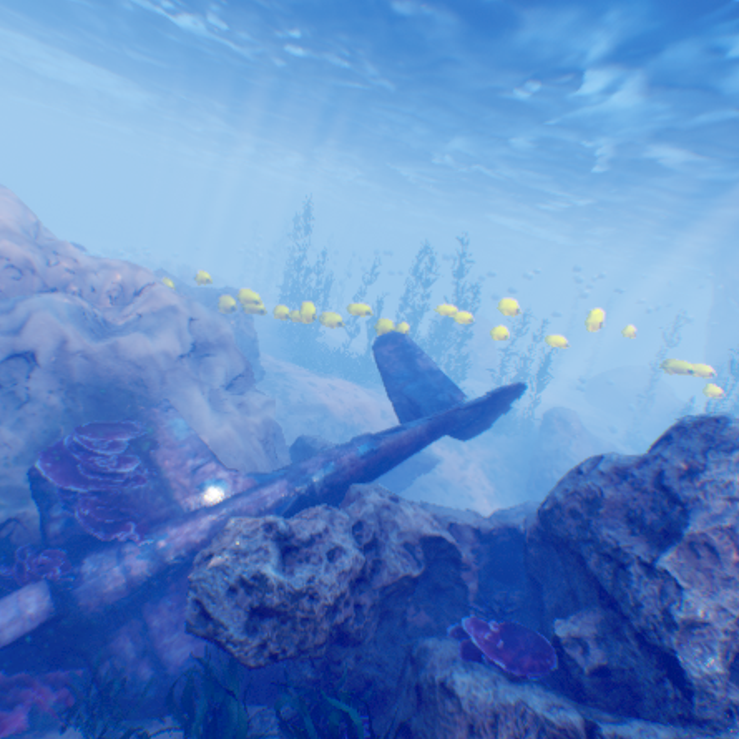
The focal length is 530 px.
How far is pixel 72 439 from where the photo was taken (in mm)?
8095

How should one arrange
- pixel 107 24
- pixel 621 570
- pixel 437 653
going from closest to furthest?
pixel 621 570 < pixel 437 653 < pixel 107 24

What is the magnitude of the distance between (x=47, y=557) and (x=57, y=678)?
161 centimetres

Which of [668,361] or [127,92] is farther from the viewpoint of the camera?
[127,92]

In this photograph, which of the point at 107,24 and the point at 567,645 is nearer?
the point at 567,645

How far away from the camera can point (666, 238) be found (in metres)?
38.5

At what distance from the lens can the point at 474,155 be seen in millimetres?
28904

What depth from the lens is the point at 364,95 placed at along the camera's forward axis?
918 inches

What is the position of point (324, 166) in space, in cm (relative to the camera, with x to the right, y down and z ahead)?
(-398, -1710, 4504)

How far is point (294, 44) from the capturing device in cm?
1935

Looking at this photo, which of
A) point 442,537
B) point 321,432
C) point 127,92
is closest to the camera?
point 442,537

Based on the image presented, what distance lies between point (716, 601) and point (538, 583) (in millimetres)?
2671

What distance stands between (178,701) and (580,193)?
1262 inches

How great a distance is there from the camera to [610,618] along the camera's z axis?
20.1ft

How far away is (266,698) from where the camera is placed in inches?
284

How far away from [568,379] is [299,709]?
1993 inches

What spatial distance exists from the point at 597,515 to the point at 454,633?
2.41 metres

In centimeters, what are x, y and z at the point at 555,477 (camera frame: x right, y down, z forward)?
(697, 413, 2073)

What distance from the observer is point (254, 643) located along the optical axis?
574 cm

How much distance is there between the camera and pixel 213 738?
5.85m

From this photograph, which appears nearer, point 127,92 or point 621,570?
point 621,570

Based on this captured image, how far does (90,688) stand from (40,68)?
4125 centimetres

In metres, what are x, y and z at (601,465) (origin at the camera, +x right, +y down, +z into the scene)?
(2.83, 1.20, 6.76)
